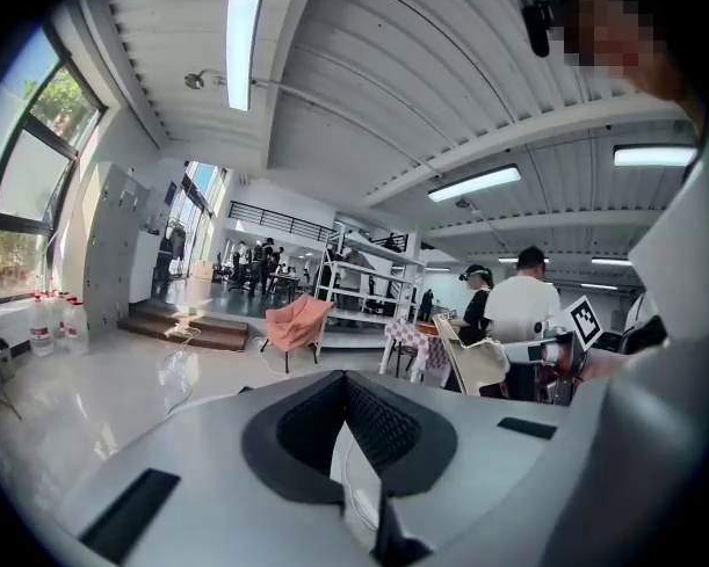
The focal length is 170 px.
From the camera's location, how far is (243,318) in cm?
249.3

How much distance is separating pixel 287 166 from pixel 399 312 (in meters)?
3.60

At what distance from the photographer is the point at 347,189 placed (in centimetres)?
304.7

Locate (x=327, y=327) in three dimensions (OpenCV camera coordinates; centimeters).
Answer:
(-50.5, 84.2, 324.8)

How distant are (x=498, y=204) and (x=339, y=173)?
2.66 meters

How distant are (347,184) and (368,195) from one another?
45.4cm

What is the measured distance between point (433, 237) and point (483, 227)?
1.22m

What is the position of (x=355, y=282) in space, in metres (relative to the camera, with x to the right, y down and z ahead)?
(0.024, -0.024, 3.581)

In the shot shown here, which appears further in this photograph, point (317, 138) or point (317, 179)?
point (317, 179)

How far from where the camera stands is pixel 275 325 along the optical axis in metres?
2.08

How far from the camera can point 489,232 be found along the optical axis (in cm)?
326.3

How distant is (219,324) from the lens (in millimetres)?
2093

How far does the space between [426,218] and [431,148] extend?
1998 mm

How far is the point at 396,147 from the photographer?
70.72 inches

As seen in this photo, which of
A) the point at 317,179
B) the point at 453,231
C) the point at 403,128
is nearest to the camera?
the point at 403,128

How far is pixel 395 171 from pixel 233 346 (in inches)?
127.76

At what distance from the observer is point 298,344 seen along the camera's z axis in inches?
76.28

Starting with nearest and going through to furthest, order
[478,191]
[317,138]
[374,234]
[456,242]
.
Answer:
[317,138]
[478,191]
[456,242]
[374,234]

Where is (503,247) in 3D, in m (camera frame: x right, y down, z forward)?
(3.879, -0.936, 3.783)

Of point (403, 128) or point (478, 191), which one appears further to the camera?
point (478, 191)

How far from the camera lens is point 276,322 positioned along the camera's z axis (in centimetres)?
214.1

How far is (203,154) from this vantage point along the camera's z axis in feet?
5.89

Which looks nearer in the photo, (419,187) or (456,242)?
(419,187)
